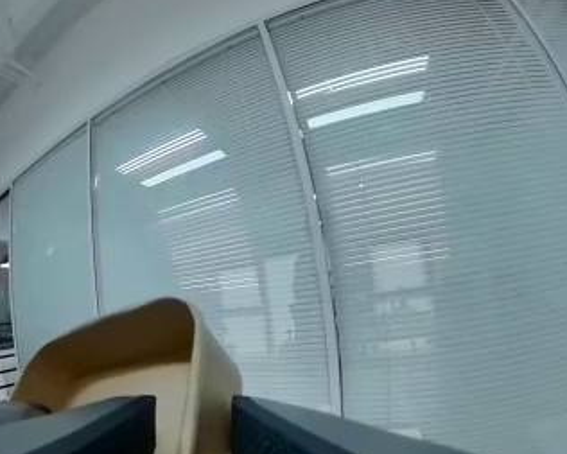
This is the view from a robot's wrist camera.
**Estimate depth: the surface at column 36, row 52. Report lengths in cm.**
About 161.9 cm

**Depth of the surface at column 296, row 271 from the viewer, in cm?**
About 92.8 cm

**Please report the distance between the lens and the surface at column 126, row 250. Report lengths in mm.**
About 1102 mm

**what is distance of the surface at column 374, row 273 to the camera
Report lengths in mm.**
About 865 mm

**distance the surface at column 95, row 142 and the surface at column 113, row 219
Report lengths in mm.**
About 517 mm

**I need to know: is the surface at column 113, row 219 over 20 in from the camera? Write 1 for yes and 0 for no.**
1

